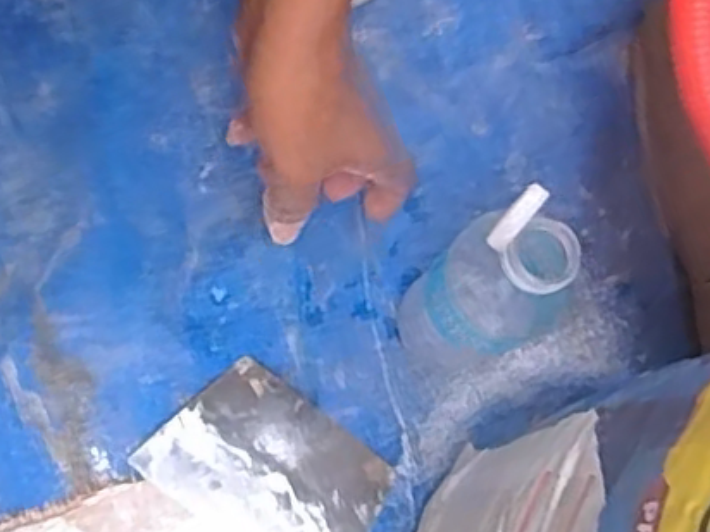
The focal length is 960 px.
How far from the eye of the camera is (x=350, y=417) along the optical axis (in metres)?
0.58

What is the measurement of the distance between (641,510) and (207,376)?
33.2 cm

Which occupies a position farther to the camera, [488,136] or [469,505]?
[488,136]

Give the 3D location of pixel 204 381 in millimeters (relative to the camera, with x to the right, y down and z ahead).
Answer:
(-93, 71, 586)

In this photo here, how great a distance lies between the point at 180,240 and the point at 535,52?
0.873ft

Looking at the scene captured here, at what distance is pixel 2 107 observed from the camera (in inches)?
24.19

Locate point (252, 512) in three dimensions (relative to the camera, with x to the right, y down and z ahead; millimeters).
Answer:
(-62, 147, 574)

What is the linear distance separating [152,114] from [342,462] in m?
0.25

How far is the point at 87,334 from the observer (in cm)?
56.1

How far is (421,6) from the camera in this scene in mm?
657

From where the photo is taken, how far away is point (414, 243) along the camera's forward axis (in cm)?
62.4

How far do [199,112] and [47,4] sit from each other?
131 mm

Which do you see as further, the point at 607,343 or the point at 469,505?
the point at 607,343

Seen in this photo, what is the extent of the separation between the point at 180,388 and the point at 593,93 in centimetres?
33.5

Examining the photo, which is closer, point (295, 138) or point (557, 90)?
point (295, 138)

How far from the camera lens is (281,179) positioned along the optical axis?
0.44 metres

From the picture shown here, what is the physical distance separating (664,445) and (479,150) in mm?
328

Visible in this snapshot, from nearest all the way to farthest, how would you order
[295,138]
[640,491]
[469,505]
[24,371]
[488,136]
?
[640,491] → [295,138] → [469,505] → [24,371] → [488,136]

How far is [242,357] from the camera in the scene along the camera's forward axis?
1.927 feet

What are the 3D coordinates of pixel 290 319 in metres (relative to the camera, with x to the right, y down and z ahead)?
(-0.040, 0.033, 0.590)

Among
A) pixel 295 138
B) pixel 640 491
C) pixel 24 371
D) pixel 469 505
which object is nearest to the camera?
pixel 640 491

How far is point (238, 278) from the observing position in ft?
1.93

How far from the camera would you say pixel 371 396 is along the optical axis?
599 mm
